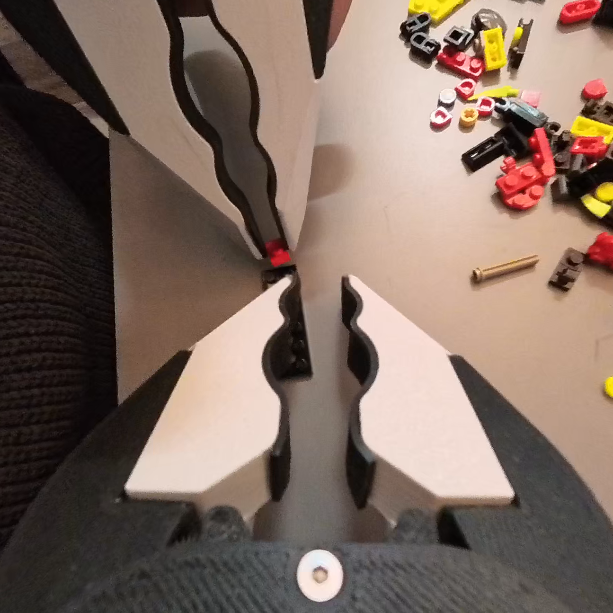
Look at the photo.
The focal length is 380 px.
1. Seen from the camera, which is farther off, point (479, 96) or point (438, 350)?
Point (479, 96), I'd say.
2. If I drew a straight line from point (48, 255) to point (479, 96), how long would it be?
Roughly 195 mm.
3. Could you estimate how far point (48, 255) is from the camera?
Approximately 154 mm.
